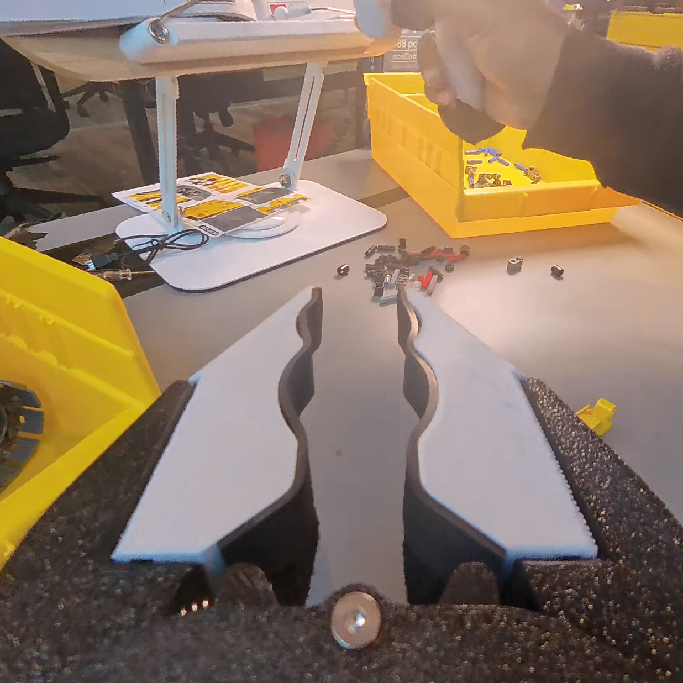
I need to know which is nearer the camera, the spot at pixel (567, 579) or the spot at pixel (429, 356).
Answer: the spot at pixel (567, 579)
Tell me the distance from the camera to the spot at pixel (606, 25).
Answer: 87.6 centimeters
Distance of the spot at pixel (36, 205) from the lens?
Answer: 181.9 centimeters
